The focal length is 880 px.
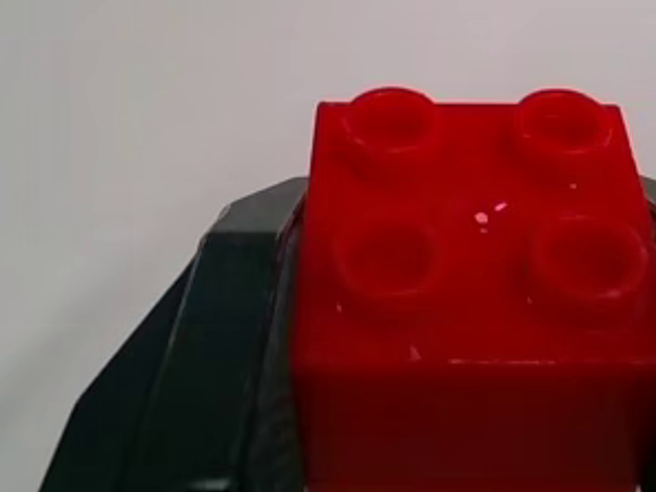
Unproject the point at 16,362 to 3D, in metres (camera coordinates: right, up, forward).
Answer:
(-0.041, -0.015, 0.122)

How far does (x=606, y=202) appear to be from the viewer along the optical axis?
3.01 inches

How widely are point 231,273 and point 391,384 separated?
1.5 centimetres

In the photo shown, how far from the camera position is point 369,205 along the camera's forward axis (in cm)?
7.8

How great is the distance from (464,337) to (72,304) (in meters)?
0.07

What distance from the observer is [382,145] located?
80 mm

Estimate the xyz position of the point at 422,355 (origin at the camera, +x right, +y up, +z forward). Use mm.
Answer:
(7, -8, 68)

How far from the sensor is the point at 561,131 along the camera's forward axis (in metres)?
0.08

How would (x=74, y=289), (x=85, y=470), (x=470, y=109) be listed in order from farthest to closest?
1. (x=74, y=289)
2. (x=470, y=109)
3. (x=85, y=470)

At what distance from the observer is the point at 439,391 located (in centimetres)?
7.0

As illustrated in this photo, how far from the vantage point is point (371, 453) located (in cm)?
7.7

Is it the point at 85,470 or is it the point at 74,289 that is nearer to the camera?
the point at 85,470

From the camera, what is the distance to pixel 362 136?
8.1cm

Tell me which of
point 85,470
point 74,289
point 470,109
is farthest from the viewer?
point 74,289

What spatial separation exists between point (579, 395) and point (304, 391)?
0.071 feet

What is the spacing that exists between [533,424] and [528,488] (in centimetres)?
1.1

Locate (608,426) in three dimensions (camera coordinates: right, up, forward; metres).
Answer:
(0.023, -0.015, 0.072)

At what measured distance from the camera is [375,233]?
73mm

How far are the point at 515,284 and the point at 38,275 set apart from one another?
0.270 ft

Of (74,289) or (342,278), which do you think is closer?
(342,278)

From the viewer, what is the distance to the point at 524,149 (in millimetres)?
79

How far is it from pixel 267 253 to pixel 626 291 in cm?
2.9

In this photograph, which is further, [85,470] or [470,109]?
[470,109]
